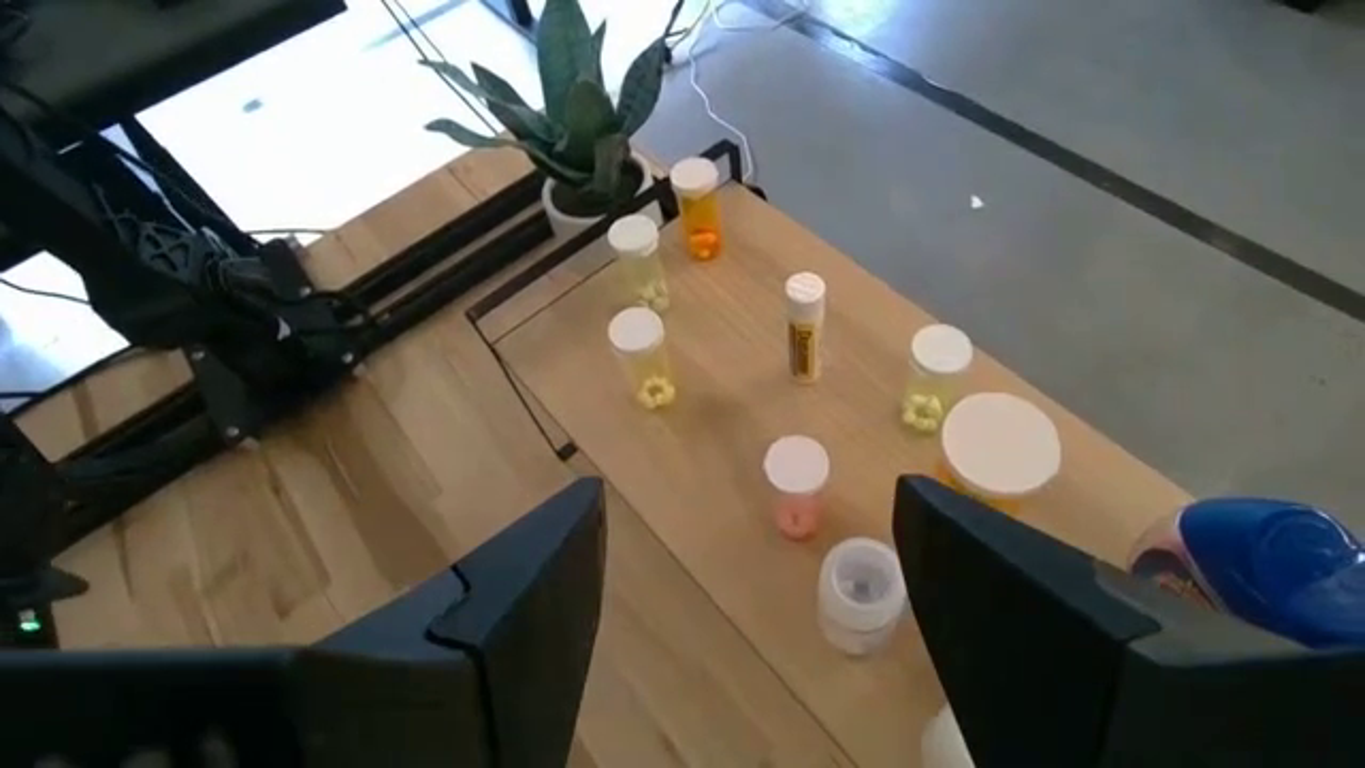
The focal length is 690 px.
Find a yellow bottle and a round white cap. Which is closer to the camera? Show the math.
Yellow bottle: at (694, 178), depth ≈ 39.2 cm
Round white cap: at (1003, 440), depth ≈ 27.5 cm
Compare the depths: 27.5 < 39.2
Answer: round white cap
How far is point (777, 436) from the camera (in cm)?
36.0
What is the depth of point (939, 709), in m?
0.284
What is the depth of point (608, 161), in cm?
53.2
